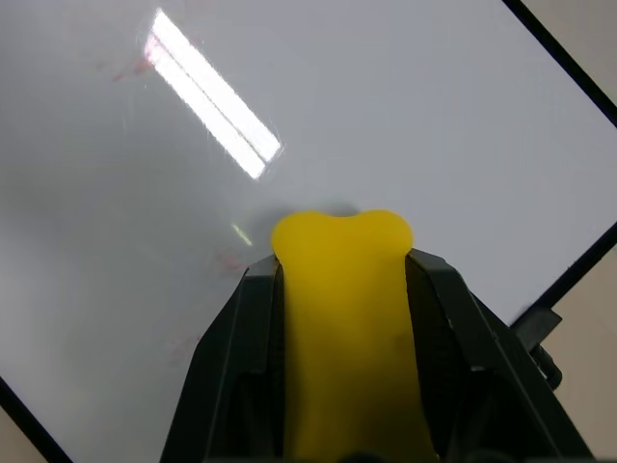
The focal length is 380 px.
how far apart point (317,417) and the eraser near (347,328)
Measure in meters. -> 0.019 m.
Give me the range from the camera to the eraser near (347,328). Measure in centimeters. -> 8.5 cm.
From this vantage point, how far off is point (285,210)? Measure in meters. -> 0.114 m.
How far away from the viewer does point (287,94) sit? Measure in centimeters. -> 11.6 cm.
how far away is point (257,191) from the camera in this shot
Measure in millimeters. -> 113 mm.
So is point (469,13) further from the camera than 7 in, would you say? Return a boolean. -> False
